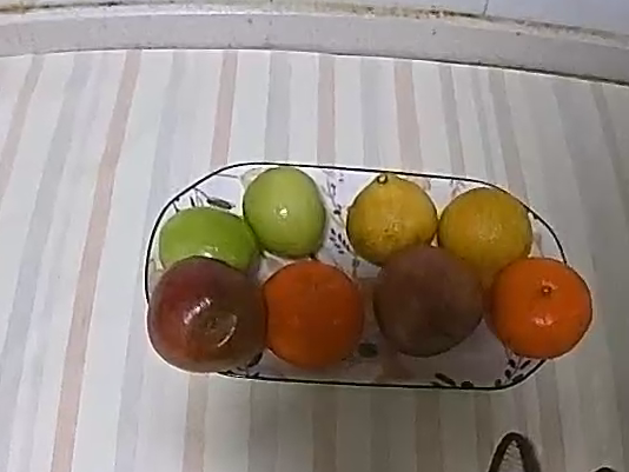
If the arm reached for the image centre instead of the oval fruit bowl at column 478, row 364, which way would it need to shift to reach the oval fruit bowl at column 478, row 364, right or left?
=> right
To centre the apple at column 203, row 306, which direction would be counterproductive to pan, left or right?
=> right
